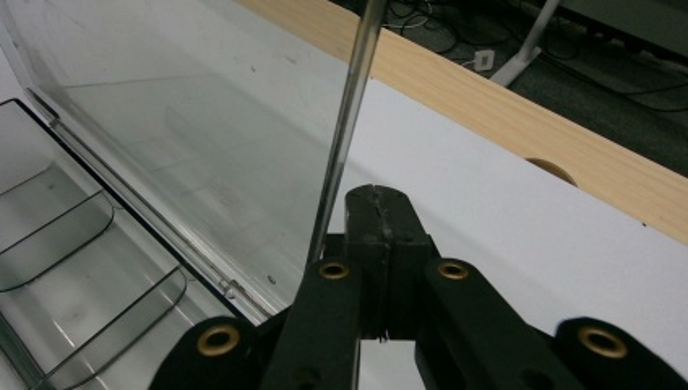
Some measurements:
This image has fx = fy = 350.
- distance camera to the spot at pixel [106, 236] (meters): 0.2
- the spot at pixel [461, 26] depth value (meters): 1.6
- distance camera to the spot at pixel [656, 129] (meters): 1.3
